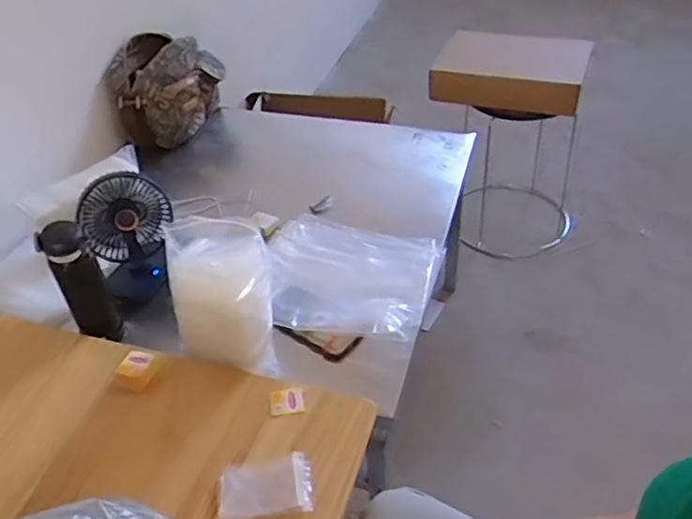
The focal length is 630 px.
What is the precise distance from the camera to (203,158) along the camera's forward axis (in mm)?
1523

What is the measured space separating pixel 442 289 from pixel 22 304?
1.031 meters

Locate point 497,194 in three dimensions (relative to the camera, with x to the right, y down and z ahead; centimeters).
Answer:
(48.8, -21.0, 201.6)

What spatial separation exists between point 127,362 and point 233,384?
0.152 metres

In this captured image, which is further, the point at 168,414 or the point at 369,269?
the point at 369,269

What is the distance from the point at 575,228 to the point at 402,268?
0.957m

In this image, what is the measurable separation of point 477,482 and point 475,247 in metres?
0.663

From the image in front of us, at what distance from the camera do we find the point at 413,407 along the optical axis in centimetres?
150.3

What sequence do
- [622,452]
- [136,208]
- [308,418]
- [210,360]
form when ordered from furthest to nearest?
[622,452], [136,208], [210,360], [308,418]

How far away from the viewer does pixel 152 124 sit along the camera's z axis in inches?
56.57

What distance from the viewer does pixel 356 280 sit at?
41.79 inches

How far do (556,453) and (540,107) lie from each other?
0.826 m

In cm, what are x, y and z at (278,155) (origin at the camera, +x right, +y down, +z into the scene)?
(-16.6, -25.7, 155.2)

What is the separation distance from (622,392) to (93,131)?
1.375 metres

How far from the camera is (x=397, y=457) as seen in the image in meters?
1.457

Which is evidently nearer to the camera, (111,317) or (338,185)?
(111,317)

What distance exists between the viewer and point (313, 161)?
1.534 m

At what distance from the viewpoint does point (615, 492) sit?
4.604 ft

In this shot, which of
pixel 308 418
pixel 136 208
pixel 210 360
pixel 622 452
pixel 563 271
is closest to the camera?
pixel 308 418

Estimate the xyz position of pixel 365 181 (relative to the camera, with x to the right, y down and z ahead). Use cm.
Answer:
(4.7, -19.2, 153.5)

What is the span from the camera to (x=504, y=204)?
1.954 meters

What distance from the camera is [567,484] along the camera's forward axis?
4.668 feet

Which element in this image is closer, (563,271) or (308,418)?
(308,418)
